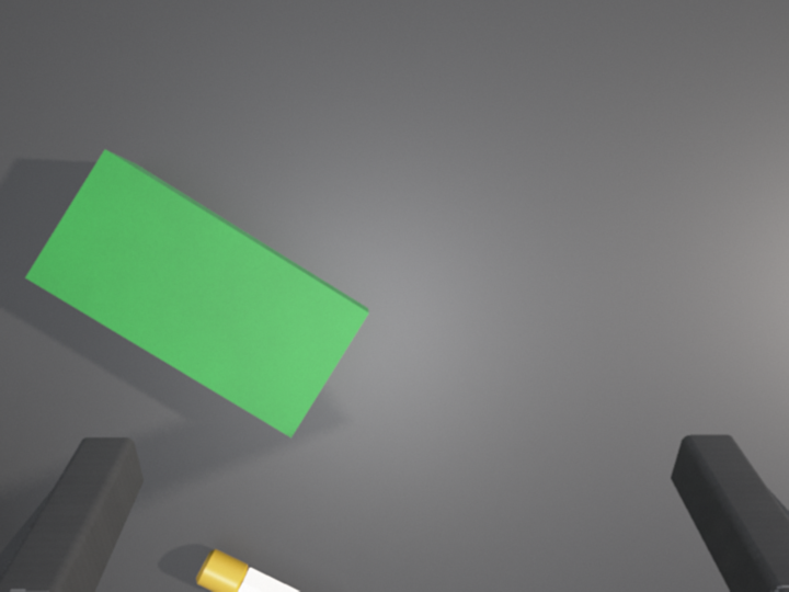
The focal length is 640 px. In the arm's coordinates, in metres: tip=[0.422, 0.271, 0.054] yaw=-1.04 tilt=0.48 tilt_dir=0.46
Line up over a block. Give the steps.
Block: at (197, 292)
Going straight down, the gripper lands at: (395, 403)
Gap right in the image ≈ -0.048 m
Gap up in the image ≈ 0.031 m
Image right, in the arm's axes = (cos(yaw), sin(yaw)) = (cos(-1.04), sin(-1.04)) = (0.506, -0.862)
Image up, in the arm's axes = (-sin(yaw), cos(yaw)) = (0.862, 0.506)
Move = gap right × image right + gap up × image up = -0.048 × (0.506, -0.862) + 0.031 × (0.862, 0.506) = (0.002, 0.057) m
Target = tip + move = (0.422, 0.271) + (0.002, 0.057) = (0.424, 0.328) m
Length of the move = √(0.002² + 0.057²) = 0.057 m
Lined up to begin with (within 0.02 m)? 0.057 ≥ 0.02, so no
